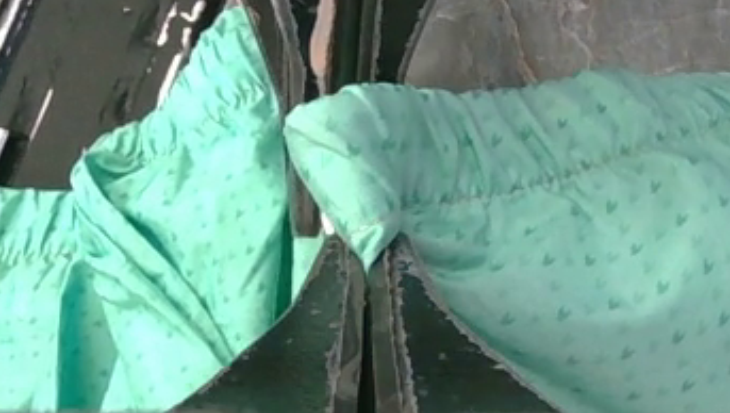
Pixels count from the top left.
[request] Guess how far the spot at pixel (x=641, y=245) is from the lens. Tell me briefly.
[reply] I'd say 16.1 cm.
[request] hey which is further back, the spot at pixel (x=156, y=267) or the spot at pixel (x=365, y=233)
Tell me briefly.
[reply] Farther: the spot at pixel (x=156, y=267)
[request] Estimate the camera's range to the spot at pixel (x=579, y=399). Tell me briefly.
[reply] The camera is 15.8 cm from the spot at pixel (x=579, y=399).
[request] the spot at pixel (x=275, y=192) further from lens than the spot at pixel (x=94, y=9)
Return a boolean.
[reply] false
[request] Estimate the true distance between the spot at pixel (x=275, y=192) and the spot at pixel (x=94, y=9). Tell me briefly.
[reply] Close to 11.5 cm.
